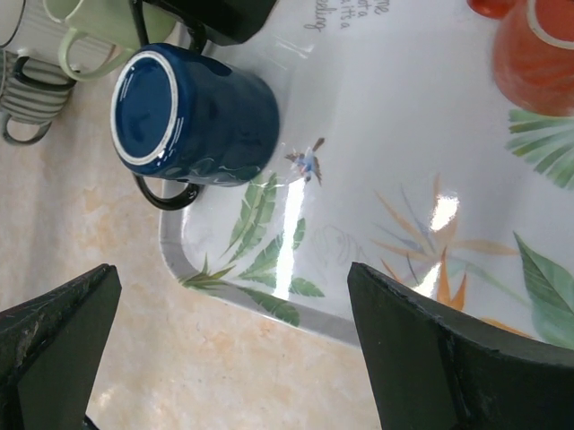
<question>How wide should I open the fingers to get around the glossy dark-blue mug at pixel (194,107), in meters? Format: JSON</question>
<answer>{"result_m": 0.078}</answer>
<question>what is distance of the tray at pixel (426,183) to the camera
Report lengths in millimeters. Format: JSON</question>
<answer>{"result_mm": 220}</answer>
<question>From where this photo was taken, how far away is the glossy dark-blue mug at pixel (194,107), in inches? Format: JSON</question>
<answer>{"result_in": 8.7}</answer>
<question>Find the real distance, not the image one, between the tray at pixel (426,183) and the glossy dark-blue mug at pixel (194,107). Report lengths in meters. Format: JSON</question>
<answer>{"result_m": 0.139}</answer>
